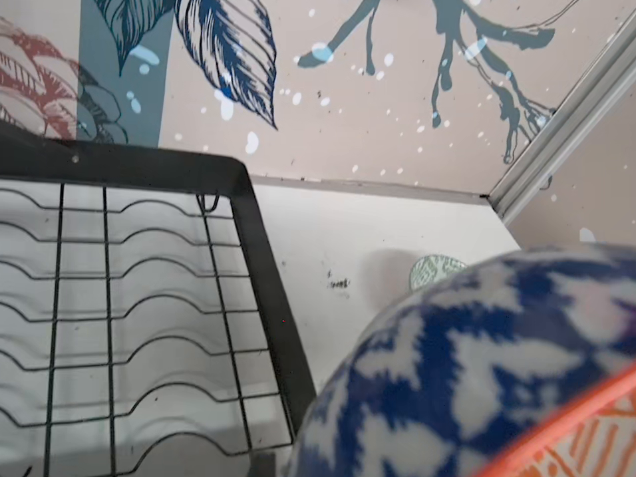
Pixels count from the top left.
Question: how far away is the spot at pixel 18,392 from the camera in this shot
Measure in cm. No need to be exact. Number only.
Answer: 29

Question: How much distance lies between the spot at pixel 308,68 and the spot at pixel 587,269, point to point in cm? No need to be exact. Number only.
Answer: 49

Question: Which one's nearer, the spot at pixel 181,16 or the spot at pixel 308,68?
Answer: spot at pixel 181,16

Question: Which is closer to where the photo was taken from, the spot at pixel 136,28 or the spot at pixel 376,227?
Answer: spot at pixel 136,28

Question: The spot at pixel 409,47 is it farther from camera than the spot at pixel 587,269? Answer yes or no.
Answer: Yes

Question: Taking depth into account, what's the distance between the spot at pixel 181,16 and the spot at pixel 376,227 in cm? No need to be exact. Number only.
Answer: 32

